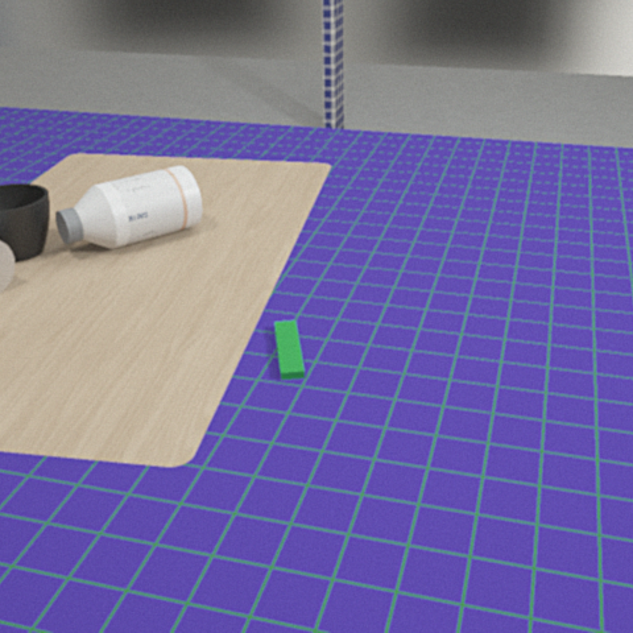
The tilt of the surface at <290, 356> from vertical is 90°.
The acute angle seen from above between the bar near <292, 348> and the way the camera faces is 5°.
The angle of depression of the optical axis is 29°.
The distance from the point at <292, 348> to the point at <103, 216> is 241 millimetres.
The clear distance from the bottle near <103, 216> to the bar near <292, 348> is 191 millimetres.
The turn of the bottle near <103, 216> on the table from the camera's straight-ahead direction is 54°.
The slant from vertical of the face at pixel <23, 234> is 13°.
